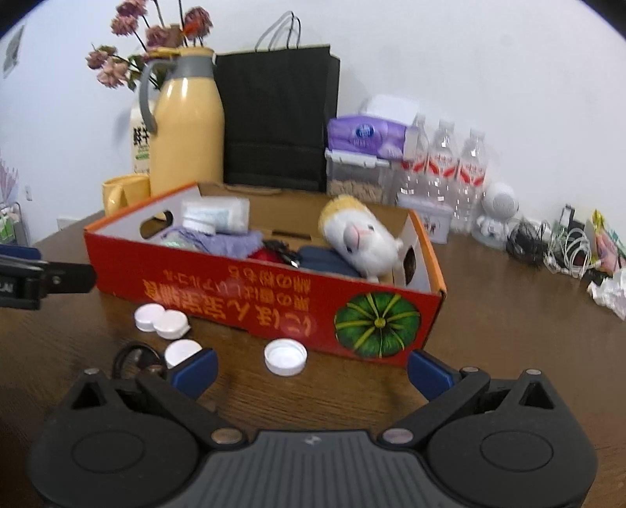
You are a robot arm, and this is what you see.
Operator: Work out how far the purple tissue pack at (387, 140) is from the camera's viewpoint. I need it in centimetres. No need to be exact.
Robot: 41 centimetres
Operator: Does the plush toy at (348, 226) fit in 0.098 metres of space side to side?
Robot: yes
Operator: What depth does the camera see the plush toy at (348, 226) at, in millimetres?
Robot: 257 millimetres
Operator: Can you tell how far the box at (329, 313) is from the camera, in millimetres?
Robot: 198 millimetres
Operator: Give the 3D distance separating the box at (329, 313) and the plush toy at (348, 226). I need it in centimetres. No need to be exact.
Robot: 9 centimetres
